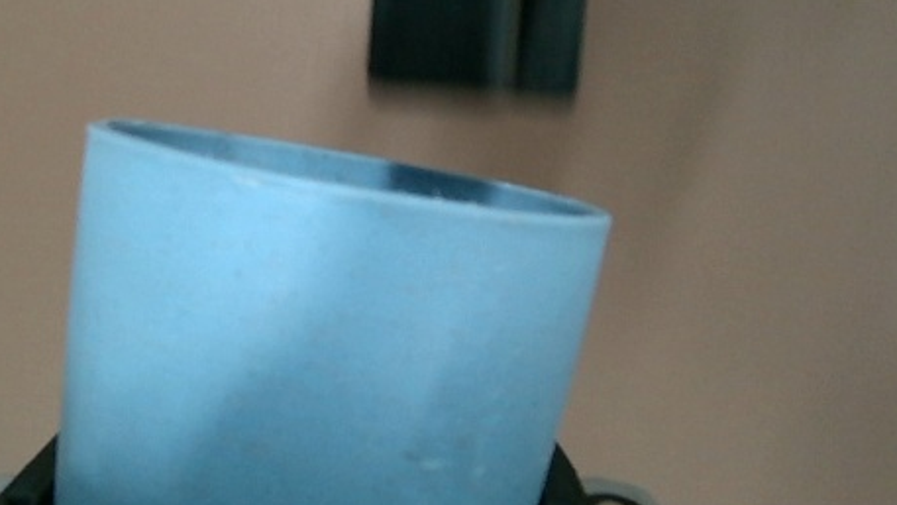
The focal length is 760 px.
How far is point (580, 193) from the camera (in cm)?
47.8
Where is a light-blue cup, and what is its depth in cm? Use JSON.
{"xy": [322, 340], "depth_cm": 9.3}
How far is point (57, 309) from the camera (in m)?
0.51
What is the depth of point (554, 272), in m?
0.10
